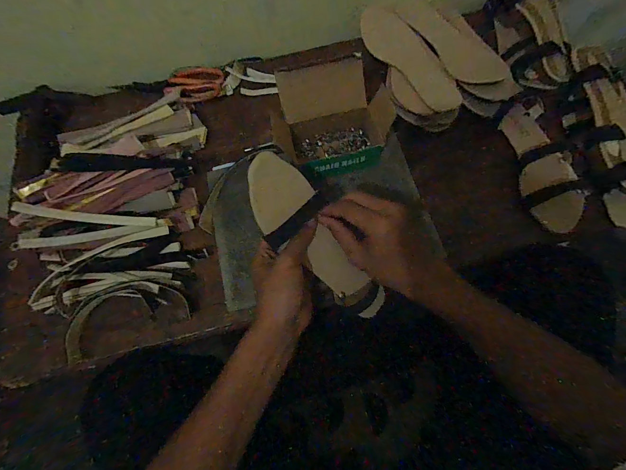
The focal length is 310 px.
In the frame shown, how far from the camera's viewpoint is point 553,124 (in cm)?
45.2

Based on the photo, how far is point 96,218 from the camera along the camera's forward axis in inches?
16.50

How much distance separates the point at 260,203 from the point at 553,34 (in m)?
0.505

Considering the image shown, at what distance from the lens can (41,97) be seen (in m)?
0.517

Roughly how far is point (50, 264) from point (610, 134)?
78.7 centimetres

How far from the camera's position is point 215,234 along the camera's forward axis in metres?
0.436

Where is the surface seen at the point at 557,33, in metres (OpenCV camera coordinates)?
(0.361, -0.299, 0.459)

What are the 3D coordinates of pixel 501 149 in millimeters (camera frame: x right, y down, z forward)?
(286, -130, 471)

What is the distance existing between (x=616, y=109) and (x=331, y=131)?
0.381 meters

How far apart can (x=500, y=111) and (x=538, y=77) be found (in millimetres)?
78

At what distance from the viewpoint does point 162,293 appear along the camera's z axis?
40.9 cm

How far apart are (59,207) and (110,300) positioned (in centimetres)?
15.1

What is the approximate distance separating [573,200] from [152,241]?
0.586 m

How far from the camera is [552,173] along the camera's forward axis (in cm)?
43.9

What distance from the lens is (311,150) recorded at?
46.0cm

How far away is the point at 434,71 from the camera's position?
48.6 centimetres

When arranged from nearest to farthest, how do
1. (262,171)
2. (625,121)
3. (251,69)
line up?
(262,171) → (625,121) → (251,69)

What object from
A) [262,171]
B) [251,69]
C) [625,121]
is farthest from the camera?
[251,69]

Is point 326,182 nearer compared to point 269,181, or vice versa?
point 269,181

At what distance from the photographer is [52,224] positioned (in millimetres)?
425

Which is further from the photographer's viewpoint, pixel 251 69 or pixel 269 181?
pixel 251 69

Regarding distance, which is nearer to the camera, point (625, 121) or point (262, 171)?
point (262, 171)

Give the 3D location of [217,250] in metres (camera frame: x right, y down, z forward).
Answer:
(-0.132, 0.022, 0.430)
